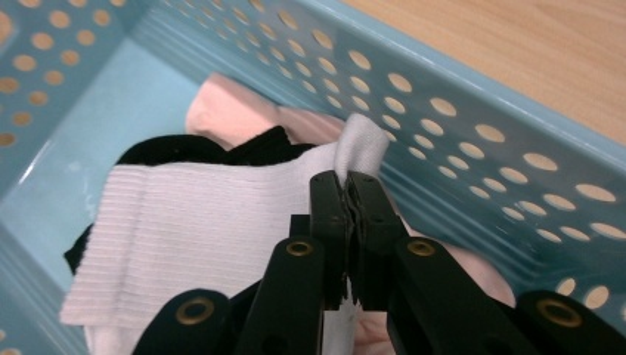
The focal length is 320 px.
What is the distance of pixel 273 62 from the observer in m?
0.16

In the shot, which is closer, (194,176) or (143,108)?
(194,176)

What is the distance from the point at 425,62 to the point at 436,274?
0.179 feet

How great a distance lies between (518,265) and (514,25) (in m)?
0.12

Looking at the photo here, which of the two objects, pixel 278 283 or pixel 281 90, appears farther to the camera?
pixel 281 90

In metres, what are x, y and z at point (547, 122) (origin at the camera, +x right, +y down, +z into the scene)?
(0.057, -0.013, 0.077)

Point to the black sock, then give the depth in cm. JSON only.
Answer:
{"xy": [223, 153], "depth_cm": 15.7}

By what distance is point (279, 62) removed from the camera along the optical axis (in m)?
0.15

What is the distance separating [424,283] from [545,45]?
165 mm

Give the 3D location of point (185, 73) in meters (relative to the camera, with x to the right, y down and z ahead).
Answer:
(-0.076, -0.062, 0.192)

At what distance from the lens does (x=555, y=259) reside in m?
0.13

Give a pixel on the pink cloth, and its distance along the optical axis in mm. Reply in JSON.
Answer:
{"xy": [238, 111], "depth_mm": 169}

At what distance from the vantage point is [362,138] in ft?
0.38

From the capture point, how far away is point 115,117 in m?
0.20

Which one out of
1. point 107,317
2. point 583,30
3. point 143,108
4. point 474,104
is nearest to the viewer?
point 474,104

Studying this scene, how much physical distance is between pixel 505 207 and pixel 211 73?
166 millimetres

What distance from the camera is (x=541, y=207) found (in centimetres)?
10.9

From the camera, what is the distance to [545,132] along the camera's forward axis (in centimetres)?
7.8

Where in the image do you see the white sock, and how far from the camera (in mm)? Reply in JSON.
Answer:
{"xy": [200, 222], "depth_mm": 132}

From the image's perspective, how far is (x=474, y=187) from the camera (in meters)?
0.13
